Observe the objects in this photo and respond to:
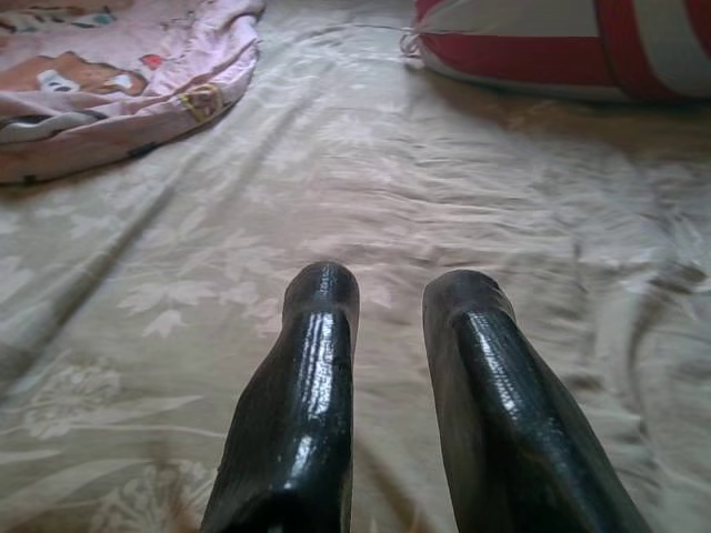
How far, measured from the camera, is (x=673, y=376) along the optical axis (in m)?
0.343

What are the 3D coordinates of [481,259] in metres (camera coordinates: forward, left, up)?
(0.434, -0.124, 0.010)

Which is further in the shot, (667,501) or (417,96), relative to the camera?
(417,96)

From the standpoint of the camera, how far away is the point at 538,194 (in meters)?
0.526

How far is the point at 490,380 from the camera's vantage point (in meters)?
0.064

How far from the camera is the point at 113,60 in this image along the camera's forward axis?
2.381ft

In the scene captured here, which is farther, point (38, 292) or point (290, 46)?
point (290, 46)

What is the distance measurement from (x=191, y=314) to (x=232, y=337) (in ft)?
0.142

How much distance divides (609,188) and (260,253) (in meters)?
0.429

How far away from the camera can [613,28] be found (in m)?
0.617

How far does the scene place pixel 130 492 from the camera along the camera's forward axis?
27.4cm

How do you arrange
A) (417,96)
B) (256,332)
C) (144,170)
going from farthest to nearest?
(417,96)
(144,170)
(256,332)

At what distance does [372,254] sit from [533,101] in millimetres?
476

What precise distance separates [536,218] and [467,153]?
0.498 feet

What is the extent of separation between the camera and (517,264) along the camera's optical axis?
42.9cm

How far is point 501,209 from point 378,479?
1.093 ft

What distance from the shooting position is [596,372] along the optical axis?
1.129 feet

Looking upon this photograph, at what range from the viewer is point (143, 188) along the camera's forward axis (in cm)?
49.4

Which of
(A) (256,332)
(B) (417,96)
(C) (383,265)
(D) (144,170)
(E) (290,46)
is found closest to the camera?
(A) (256,332)

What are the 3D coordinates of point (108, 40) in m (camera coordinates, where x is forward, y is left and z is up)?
(0.788, 0.437, 0.410)

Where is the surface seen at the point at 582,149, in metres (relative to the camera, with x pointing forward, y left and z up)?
(0.614, -0.319, 0.168)

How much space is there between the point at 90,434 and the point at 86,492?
0.036 m

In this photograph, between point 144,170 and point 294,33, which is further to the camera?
point 294,33
